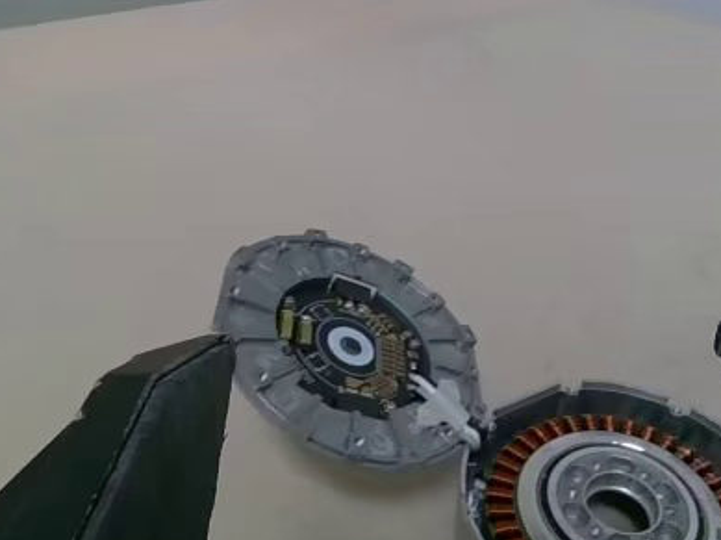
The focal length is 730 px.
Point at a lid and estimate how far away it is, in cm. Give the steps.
Position in the image: (353, 357)
Edge pixels: (217, 308), (478, 392)
Size in pixels = sqrt((478 - 217)**2 + (392 - 308)**2) = 274 px
Real size ~ 8.3 cm
Depth = focal length * real size / size in pixels = 730 * 8.3 / 274 = 22.1 cm
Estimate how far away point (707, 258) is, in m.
0.345
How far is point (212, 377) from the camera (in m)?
0.091
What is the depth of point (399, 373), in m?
0.221
